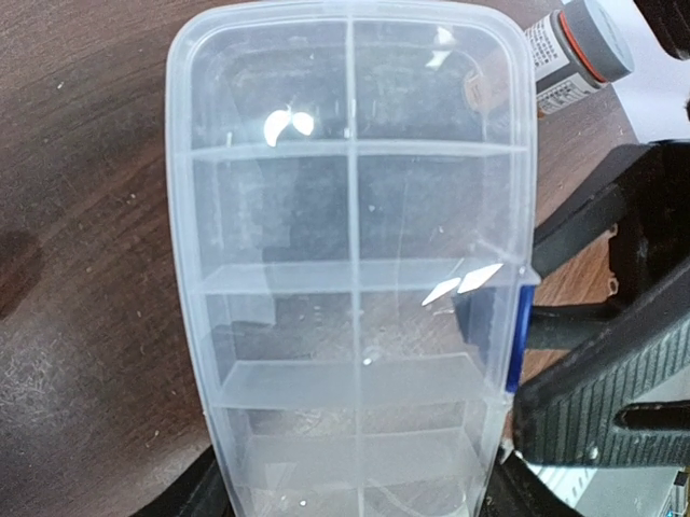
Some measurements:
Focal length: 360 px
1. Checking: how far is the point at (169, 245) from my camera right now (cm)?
13.5 cm
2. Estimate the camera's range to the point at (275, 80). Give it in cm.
6.1 cm
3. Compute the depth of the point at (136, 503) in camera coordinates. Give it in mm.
113 mm
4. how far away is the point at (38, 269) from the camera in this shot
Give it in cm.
10.8 cm
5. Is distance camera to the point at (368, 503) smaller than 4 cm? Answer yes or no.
no
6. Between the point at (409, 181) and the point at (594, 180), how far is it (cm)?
6.6 cm
